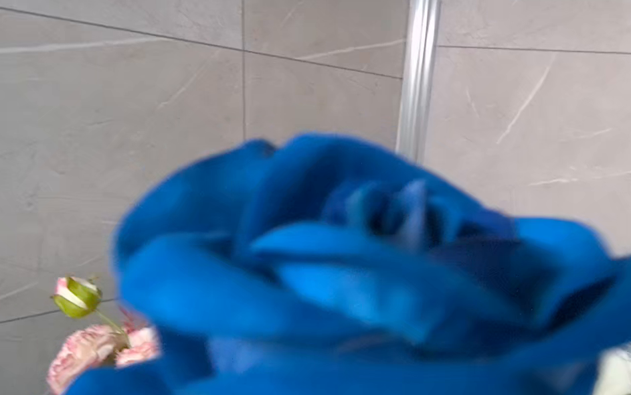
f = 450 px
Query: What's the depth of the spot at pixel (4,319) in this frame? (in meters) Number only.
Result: 0.491
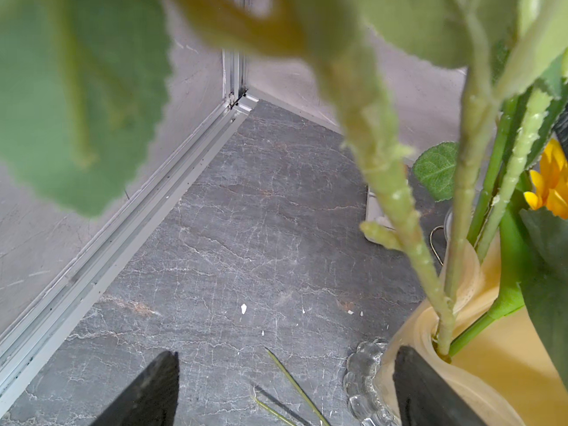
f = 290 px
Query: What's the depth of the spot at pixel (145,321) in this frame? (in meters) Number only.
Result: 0.330
